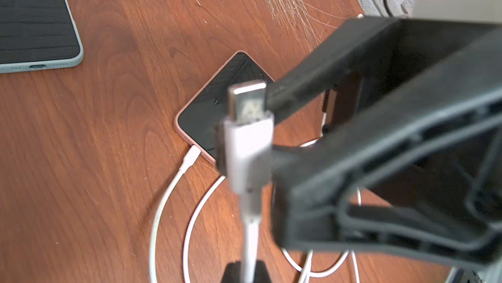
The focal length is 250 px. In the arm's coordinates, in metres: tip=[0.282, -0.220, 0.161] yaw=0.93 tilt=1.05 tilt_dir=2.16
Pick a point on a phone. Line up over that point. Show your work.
Phone: at (20, 26)
Where the gripper would land: (248, 267)
Gap right in the picture ≈ -0.147 m
Gap up in the picture ≈ 0.171 m
Picture right, in the arm's axes = (cos(yaw), sin(yaw)) = (cos(0.93), sin(0.93)) = (0.598, 0.802)
Picture up, in the arm's axes = (-sin(yaw), cos(yaw)) = (-0.802, 0.598)
Move = gap right × picture right + gap up × picture up = -0.147 × (0.598, 0.802) + 0.171 × (-0.802, 0.598) = (-0.225, -0.016) m
Target = tip + move = (0.282, -0.220) + (-0.225, -0.016) = (0.057, -0.236) m
Distance to move = √((-0.225)² + (-0.016)²) = 0.226 m
Lined up already (within 0.02 m)? 0.226 ≥ 0.02, so no
